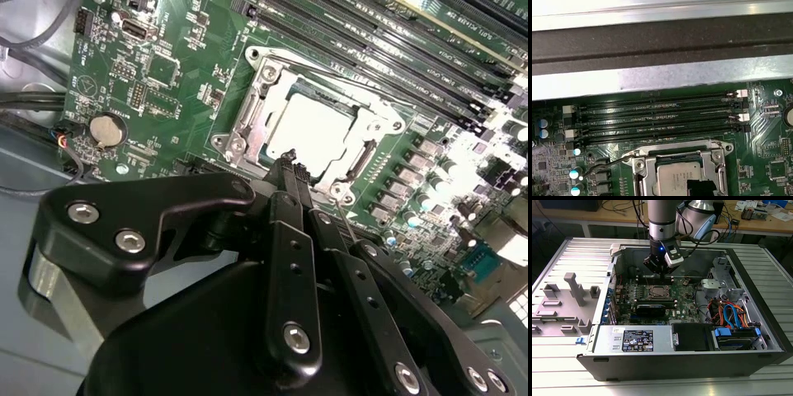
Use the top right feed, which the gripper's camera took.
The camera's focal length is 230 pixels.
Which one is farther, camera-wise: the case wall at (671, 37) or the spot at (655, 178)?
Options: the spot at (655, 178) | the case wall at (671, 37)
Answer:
the spot at (655, 178)
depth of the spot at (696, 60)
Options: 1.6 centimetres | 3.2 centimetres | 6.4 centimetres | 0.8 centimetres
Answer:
6.4 centimetres
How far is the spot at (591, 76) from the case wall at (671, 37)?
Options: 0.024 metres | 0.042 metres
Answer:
0.024 metres
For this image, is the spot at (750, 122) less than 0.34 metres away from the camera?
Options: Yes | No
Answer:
Yes
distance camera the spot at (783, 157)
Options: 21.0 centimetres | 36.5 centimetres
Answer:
21.0 centimetres
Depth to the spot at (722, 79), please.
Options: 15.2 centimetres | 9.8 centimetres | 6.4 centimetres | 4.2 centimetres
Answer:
6.4 centimetres
